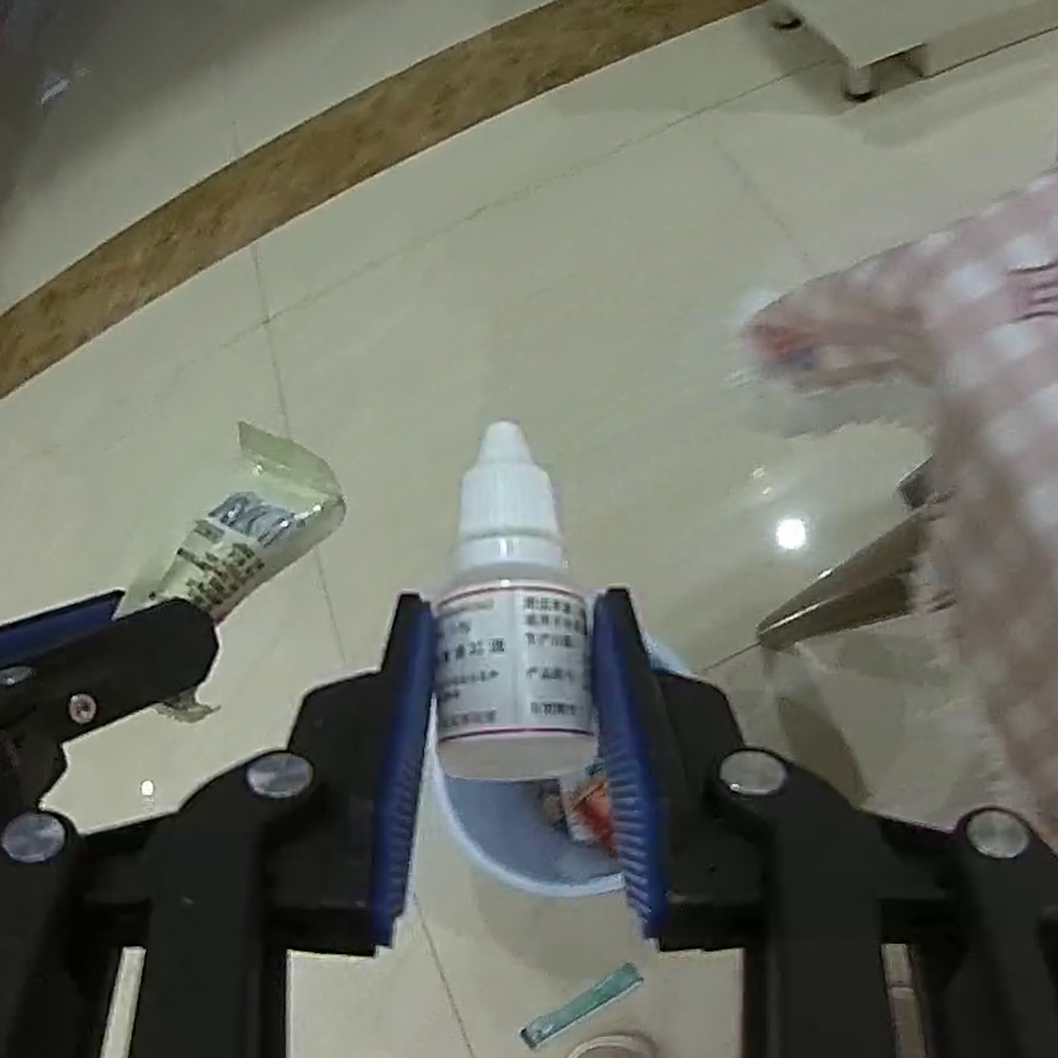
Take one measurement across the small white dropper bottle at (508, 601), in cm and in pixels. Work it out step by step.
Physical size ≈ 2.3 cm
Edges: (434, 606), (584, 597)
Size in the image = √((584 - 434)² + (606 - 597)²) = 150 px
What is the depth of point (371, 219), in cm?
135.8
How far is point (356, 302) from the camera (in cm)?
128.5
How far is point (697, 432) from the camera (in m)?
1.016
